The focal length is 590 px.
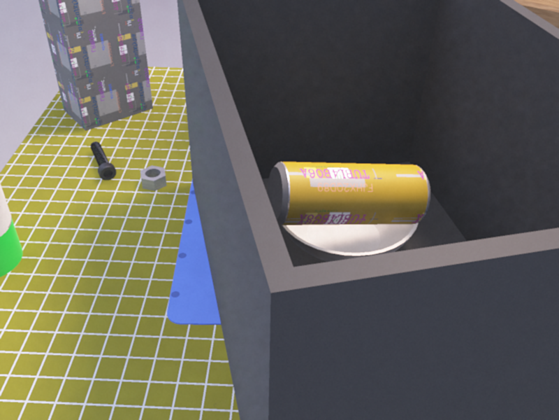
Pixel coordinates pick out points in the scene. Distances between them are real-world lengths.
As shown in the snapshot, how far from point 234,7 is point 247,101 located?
95 mm

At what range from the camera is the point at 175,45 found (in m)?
2.732

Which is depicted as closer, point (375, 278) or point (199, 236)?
point (375, 278)

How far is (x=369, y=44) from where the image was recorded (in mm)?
572

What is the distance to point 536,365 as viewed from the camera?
0.950 feet

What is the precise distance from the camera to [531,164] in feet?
1.494

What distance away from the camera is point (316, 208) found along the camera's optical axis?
475 mm

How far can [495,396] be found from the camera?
29.9 cm

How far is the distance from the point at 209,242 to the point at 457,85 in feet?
0.898

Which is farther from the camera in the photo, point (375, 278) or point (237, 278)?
point (237, 278)

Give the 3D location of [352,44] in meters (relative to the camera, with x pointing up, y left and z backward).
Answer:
(0.160, -0.071, -0.568)

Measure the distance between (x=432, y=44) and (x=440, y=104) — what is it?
0.061m

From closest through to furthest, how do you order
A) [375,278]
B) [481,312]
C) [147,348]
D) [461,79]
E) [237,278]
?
[375,278] → [481,312] → [237,278] → [147,348] → [461,79]

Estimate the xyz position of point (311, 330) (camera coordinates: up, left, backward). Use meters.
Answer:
(-0.047, -0.013, -0.232)

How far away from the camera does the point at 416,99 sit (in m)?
0.624

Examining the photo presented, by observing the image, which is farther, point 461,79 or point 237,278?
point 461,79

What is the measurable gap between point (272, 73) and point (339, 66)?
68mm

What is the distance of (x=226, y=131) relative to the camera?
0.301 metres

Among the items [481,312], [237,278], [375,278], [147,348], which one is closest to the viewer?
[375,278]

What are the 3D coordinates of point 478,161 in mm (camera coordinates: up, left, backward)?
(44, -180, -530)

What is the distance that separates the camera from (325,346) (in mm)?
241

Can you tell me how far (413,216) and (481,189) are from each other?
7.6cm

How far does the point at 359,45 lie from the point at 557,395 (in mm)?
371
